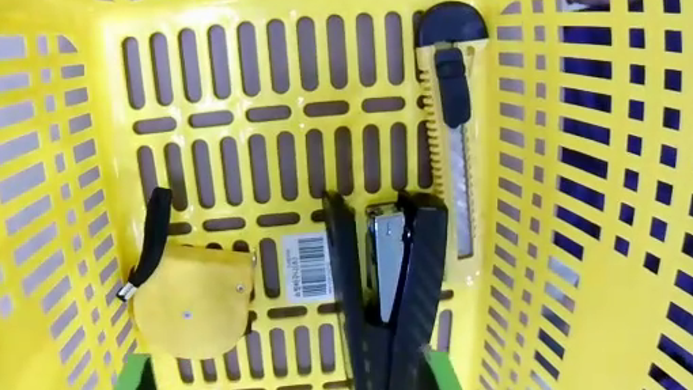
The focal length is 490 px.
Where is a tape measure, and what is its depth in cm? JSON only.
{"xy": [192, 299], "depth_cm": 23.7}
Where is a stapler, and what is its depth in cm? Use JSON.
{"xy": [387, 296], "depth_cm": 23.9}
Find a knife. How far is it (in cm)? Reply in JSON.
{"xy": [457, 105], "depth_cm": 21.7}
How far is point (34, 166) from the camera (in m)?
0.169
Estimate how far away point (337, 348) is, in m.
0.273
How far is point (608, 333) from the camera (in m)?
0.155
